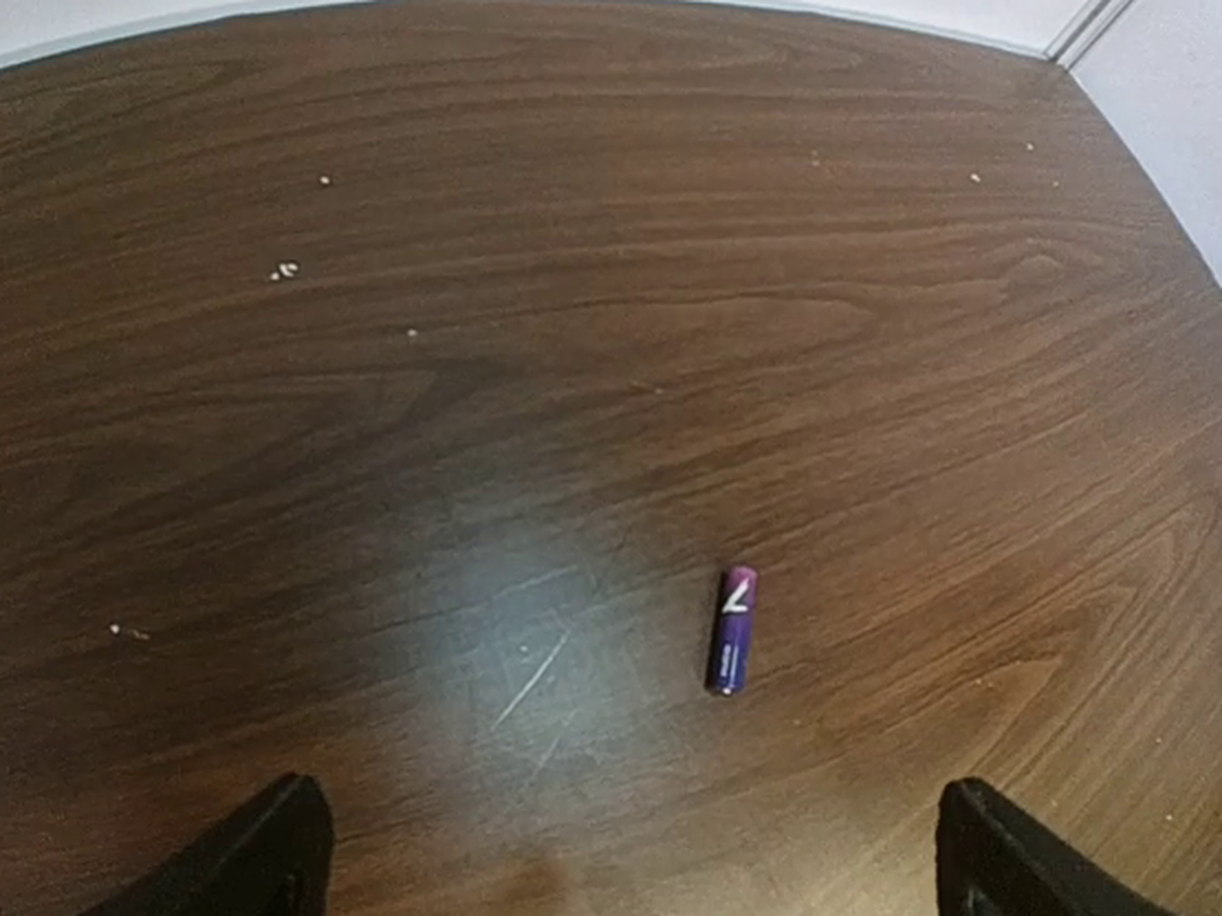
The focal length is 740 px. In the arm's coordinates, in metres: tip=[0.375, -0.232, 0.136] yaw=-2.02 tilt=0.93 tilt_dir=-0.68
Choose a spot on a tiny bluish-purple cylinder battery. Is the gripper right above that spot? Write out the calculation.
Tiny bluish-purple cylinder battery: pixel (740, 582)
Going straight down, the gripper lands at: (503, 808)
Error right in the image ≈ 0.075 m
Error up in the image ≈ 0.077 m
Image right, in the arm's axes = (cos(yaw), sin(yaw)) = (cos(-2.02), sin(-2.02)) = (-0.434, -0.901)
Image up, in the arm's axes = (-sin(yaw), cos(yaw)) = (0.901, -0.434)
Move = error right · image right + error up · image up = 0.075 · (-0.434, -0.901) + 0.077 · (0.901, -0.434) = (0.037, -0.101) m
New position = tip + move = (0.375, -0.232) + (0.037, -0.101) = (0.412, -0.333) m
Distance to move = √(0.037² + (-0.101)²) = 0.108 m
Lined up (within 0.02 m)? 0.108 ≥ 0.02, so no
